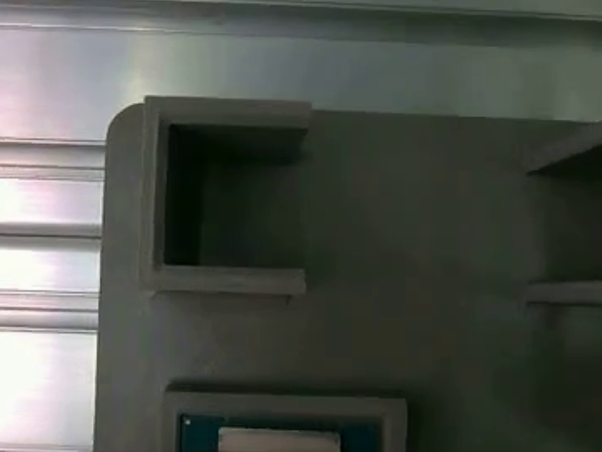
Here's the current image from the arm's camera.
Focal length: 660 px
Find the distance between point (167, 306) and the grey fixture plate at (461, 352). In centimetres, please. Number only. 7.6
Find the distance between point (564, 210) and point (197, 115). In centimetres, please. Number only. 10.1
Who's closer to the camera, point (167, 306) or point (197, 115)? point (197, 115)
How far is point (591, 252) located from point (477, 294)? In centimetres, please. Number only. 3.2
